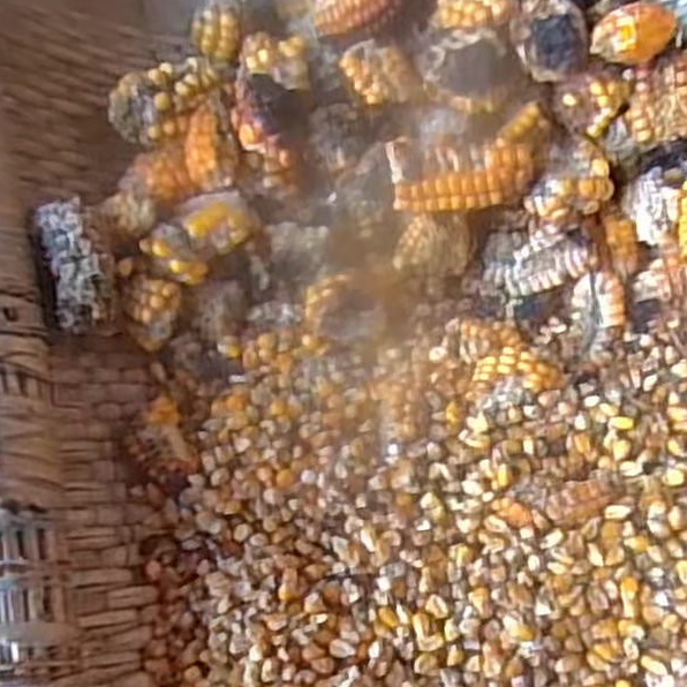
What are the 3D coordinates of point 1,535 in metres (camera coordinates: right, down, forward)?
(-0.122, 0.069, 0.311)

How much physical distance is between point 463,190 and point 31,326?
18.2 cm

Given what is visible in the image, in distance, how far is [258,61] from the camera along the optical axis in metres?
0.391

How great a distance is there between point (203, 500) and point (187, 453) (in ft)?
0.069

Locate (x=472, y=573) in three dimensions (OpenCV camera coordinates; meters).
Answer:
(0.052, 0.093, 0.334)

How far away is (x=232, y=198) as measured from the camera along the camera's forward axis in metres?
0.375

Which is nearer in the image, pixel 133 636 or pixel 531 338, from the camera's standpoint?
pixel 133 636

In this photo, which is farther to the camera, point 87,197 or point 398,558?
point 87,197

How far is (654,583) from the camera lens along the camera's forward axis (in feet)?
1.054

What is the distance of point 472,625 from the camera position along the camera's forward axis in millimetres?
324

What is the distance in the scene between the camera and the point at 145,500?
36.1 cm

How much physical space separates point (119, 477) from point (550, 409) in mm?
185

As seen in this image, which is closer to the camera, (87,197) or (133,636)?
(133,636)

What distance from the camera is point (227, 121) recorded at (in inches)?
14.92

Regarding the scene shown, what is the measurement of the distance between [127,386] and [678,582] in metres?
0.244

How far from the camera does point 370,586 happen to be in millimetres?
341

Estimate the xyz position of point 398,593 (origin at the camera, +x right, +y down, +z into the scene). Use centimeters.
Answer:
(2.2, 10.1, 33.6)

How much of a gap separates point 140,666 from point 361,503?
0.359ft

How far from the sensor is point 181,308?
382 mm

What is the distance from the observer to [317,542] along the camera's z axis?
0.354 metres

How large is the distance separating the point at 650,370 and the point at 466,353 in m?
0.083
